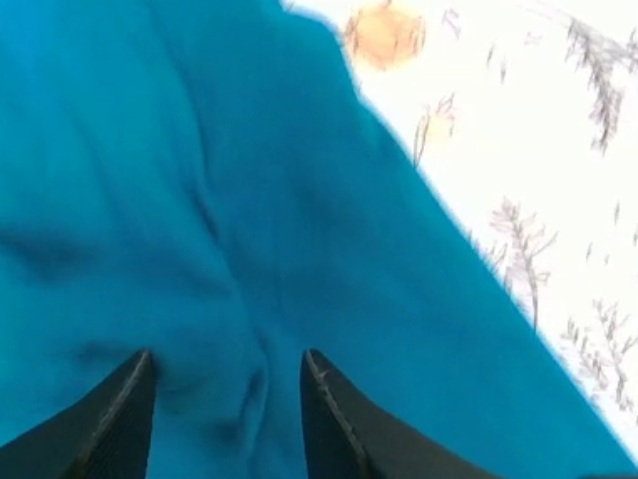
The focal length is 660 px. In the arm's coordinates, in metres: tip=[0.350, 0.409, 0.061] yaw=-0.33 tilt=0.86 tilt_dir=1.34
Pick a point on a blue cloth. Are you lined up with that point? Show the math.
Blue cloth: at (32, 134)
Going straight down, the gripper lands at: (240, 347)
Error right in the picture ~ -0.060 m
Error up in the picture ~ 0.060 m
Picture right, in the arm's axes = (cos(yaw), sin(yaw)) = (cos(-0.33), sin(-0.33)) = (0.946, -0.324)
Picture up, in the arm's axes = (-sin(yaw), cos(yaw)) = (0.324, 0.946)
Move = error right * picture right + error up * picture up = -0.060 * (0.946, -0.324) + 0.060 * (0.324, 0.946) = (-0.037, 0.076) m
Goal = tip + move = (0.350, 0.409) + (-0.037, 0.076) = (0.313, 0.485) m
Distance to move = sqrt((-0.037)**2 + 0.076**2) = 0.085 m
Lined up (within 0.02 m)? 0.085 >= 0.02, so no
